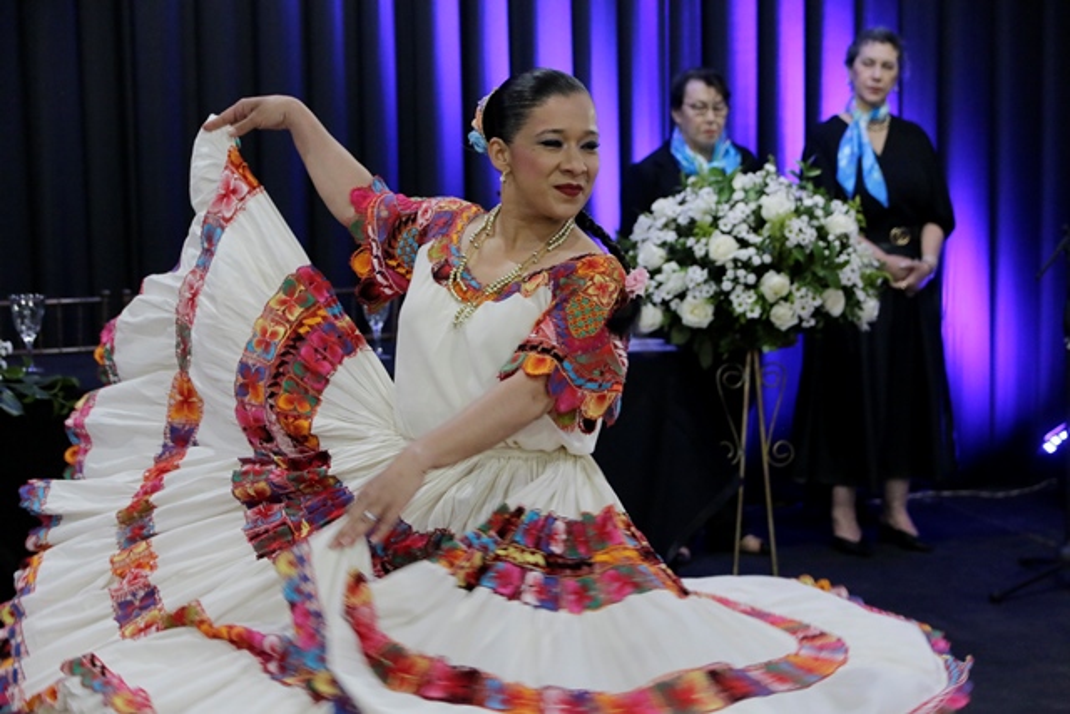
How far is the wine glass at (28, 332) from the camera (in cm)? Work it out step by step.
Endpoints: (27, 293), (27, 372)
Real size ~ 21.6 cm
Size in the image = 372 - 293 = 79 px
Focal length ~ 1530 px
Depth = focal length * real size / size in the image = 1530 * 21.6 / 79 = 418.3 cm
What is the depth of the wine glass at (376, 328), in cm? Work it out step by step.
Endpoints: (376, 306), (382, 355)
Real size ~ 13.4 cm
Size in the image = sqrt((382 - 376)**2 + (355 - 306)**2) = 49 px
Depth = focal length * real size / size in the image = 1530 * 13.4 / 49 = 418.4 cm
